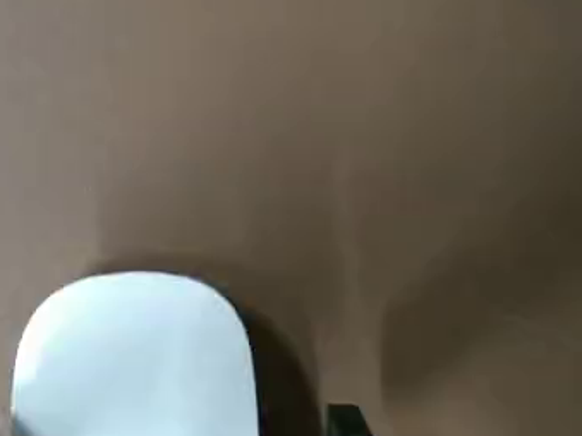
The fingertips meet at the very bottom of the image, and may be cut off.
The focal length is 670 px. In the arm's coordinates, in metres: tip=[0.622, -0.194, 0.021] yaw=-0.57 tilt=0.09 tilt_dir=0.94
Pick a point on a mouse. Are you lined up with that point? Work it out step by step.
Mouse: at (134, 402)
Going straight down, the gripper lands at: (166, 422)
Gap right in the picture ≈ -0.007 m
Gap up in the picture ≈ 0.006 m
Picture right, in the arm's axes = (cos(yaw), sin(yaw)) = (cos(-0.57), sin(-0.57)) = (0.842, -0.540)
Picture up, in the arm's axes = (-sin(yaw), cos(yaw)) = (0.540, 0.842)
Move = gap right · picture right + gap up · picture up = -0.007 · (0.842, -0.540) + 0.006 · (0.540, 0.842) = (-0.003, 0.009) m
New position = tip + move = (0.622, -0.194) + (-0.003, 0.009) = (0.619, -0.185) m
Length of the move = √((-0.003)² + 0.009²) = 0.009 m
Lined up (within 0.02 m)? 0.009 < 0.02, so yes
